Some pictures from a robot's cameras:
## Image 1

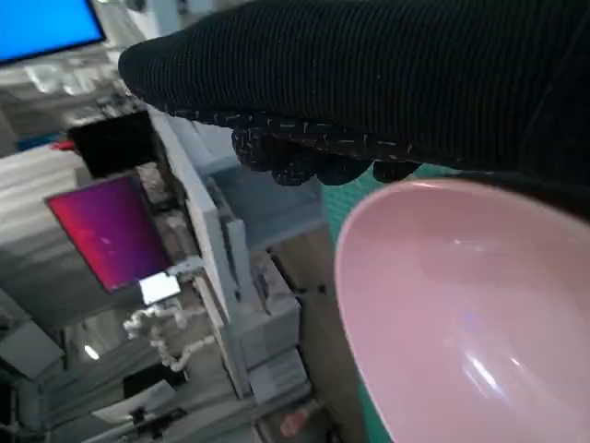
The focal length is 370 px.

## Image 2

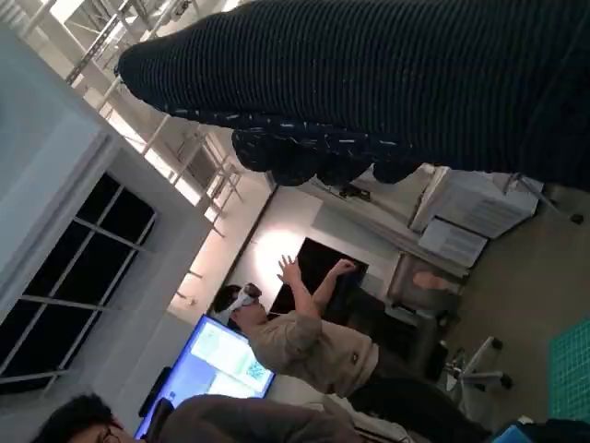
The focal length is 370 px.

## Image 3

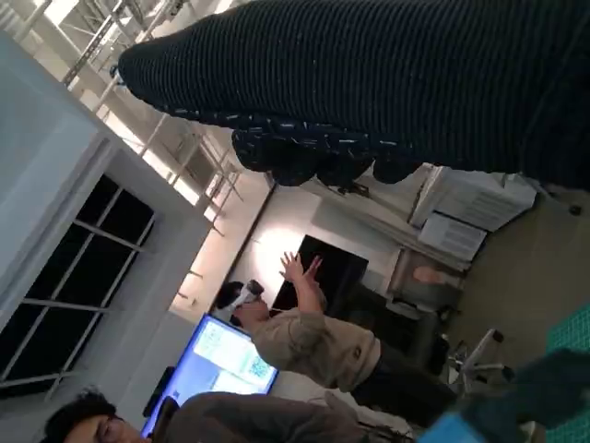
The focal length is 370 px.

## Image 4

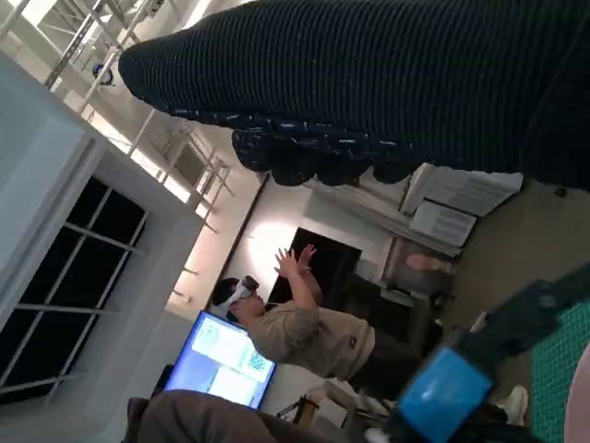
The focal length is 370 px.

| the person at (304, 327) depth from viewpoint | 1384 mm. |
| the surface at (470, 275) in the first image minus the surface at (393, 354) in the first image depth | -30 mm. |
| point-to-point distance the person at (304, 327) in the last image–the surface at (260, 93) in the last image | 1372 mm. |
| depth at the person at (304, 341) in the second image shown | 1341 mm. |
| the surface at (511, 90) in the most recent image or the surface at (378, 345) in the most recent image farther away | The surface at (378, 345) in the most recent image. |
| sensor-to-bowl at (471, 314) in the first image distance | 162 mm. |
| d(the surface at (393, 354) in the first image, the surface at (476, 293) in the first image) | 52 mm. |
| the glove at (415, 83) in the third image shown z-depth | 64 mm. |
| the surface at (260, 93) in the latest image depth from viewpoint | 81 mm. |
